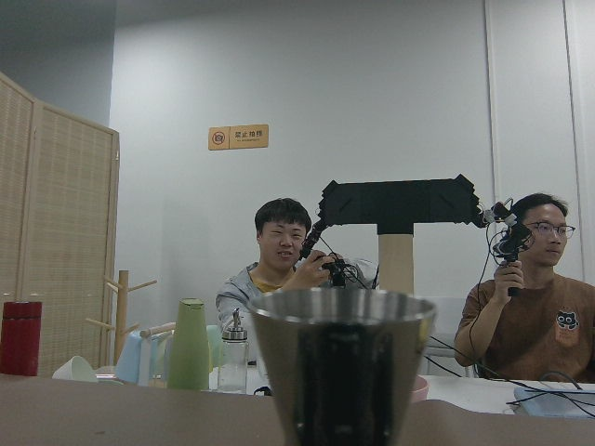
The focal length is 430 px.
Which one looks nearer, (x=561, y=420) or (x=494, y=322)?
(x=561, y=420)

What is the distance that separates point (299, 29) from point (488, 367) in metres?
2.270

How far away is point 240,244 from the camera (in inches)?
105.64

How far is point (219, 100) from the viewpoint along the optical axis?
111.59 inches

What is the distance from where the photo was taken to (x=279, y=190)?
2.679 m

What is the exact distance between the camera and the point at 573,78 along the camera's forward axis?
2397 mm

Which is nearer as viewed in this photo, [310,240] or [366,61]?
[310,240]

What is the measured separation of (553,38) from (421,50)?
72.9 cm

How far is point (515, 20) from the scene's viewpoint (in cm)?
250.8

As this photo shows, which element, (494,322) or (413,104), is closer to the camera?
(494,322)

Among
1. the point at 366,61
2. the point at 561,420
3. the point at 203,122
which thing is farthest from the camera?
the point at 203,122

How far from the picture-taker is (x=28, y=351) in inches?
31.55

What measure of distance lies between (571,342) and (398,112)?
161.2 cm

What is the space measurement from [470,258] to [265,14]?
79.39 inches

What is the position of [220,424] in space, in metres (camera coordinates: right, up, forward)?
(-0.092, -0.236, 0.513)

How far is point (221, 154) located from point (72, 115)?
107.8 cm

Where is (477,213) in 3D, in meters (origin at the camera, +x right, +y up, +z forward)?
(0.493, 0.034, 1.190)

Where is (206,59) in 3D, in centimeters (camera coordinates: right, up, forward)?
(-61.0, 110.8, 289.2)

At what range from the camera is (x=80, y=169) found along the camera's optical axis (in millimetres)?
1828

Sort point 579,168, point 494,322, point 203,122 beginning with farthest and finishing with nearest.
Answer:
point 203,122 → point 579,168 → point 494,322

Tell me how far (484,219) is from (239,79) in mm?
2083

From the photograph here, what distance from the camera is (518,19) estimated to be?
2.505m

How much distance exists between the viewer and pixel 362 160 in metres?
2.600
